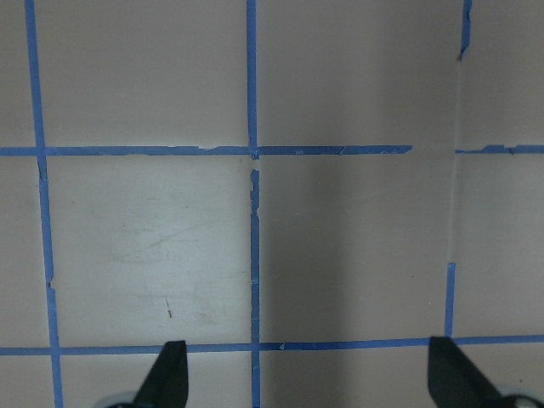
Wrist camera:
Operator: For the log: distance between the spot at (280, 233) and the spot at (473, 286), in centimetres? Answer in a sentence.
Robot: The estimated distance from the spot at (473, 286) to the spot at (280, 233) is 24.8 cm.
Operator: Could you estimate how far the spot at (356, 383) is from the camera, in centimetres? Answer in a sentence.
Robot: The distance between the lens and the spot at (356, 383) is 49.8 cm.
Operator: please estimate depth for the spot at (473, 286)
Use centimetres. Answer in a sentence.
Robot: The distance between the camera and the spot at (473, 286) comes out to 48.8 cm.
Operator: Which is the far one, the spot at (175, 372) or the spot at (227, 42)? Answer in a sentence.
Robot: Comparing how far the spot at (175, 372) and the spot at (227, 42) are from the camera, the farther is the spot at (227, 42).
Operator: how far away is the spot at (175, 372) from the spot at (227, 42)
Use centimetres. Answer in a sentence.
Robot: Going straight from the spot at (227, 42) to the spot at (175, 372) covers 39.0 cm.
